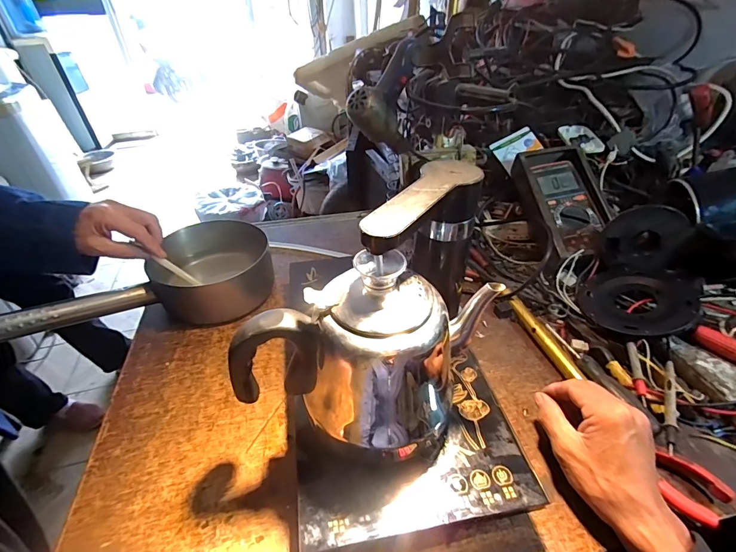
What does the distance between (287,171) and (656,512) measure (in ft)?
7.066

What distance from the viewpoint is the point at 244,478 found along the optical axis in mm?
359

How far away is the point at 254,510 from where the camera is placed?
1.110ft

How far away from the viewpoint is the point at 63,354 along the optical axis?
4.879 feet

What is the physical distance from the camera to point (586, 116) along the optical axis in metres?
0.854

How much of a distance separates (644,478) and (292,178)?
82.50 inches

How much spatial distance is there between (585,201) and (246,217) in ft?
4.814

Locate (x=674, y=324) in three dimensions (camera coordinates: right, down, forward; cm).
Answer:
(35.9, 5.7, 44.4)

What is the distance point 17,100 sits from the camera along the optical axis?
1.878 meters

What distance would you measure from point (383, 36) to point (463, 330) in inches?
61.13

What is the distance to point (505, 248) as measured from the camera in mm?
657

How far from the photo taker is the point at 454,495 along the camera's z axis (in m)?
0.307

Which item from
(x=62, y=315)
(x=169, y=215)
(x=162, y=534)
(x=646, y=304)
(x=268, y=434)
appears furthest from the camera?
(x=169, y=215)

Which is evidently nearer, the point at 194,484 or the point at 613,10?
the point at 194,484

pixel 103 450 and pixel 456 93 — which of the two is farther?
pixel 456 93

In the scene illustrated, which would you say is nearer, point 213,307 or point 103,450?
point 103,450

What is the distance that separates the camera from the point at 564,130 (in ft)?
2.657

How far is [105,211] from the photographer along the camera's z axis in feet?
1.546

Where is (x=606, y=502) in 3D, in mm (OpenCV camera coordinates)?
(194, 184, 309)

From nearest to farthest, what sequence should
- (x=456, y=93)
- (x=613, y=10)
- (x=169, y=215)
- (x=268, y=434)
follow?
(x=268, y=434) → (x=456, y=93) → (x=613, y=10) → (x=169, y=215)

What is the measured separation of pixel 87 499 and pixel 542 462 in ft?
1.400

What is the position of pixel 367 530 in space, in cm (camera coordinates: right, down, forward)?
(0.0, 19.4, 28.9)

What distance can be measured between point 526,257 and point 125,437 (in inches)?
23.44
